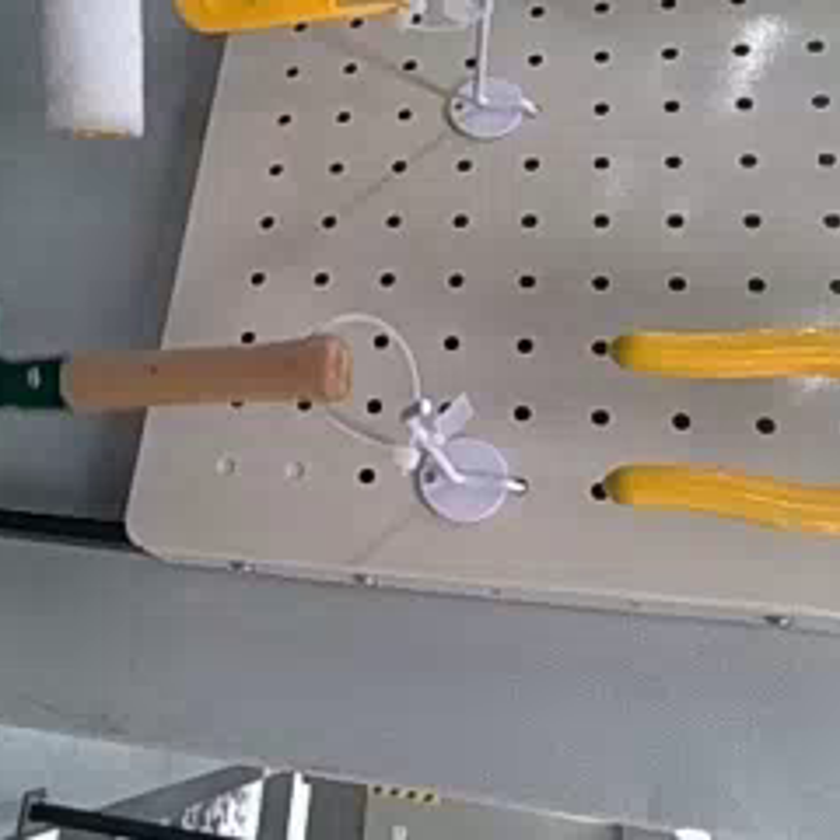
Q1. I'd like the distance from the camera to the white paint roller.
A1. 30.3cm

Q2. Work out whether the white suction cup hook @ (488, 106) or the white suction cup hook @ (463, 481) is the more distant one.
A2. the white suction cup hook @ (488, 106)

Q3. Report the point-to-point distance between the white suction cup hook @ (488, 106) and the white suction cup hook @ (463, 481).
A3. 17.5cm

